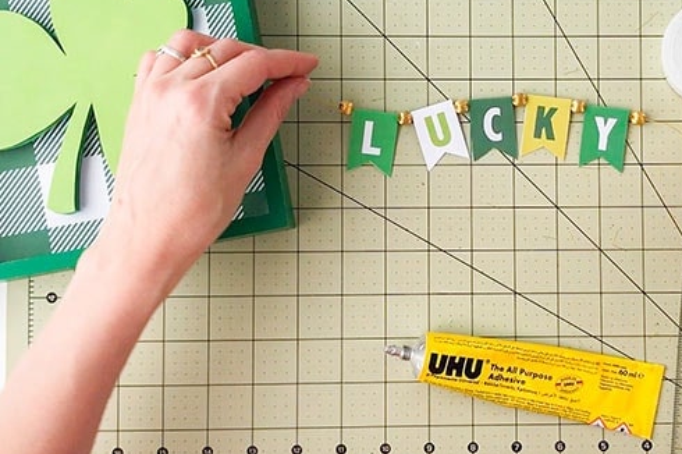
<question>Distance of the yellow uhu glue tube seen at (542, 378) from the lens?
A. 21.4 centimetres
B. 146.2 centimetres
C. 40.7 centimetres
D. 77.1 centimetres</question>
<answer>D</answer>
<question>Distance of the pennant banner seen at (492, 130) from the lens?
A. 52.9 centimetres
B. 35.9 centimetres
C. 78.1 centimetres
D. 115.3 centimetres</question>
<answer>C</answer>
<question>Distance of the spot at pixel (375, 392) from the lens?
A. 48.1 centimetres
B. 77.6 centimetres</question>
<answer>B</answer>
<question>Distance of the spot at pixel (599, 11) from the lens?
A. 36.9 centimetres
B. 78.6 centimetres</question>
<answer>B</answer>
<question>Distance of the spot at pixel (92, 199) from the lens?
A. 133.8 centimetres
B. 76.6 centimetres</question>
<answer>B</answer>
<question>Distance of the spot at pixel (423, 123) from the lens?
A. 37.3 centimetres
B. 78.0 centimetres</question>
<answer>B</answer>
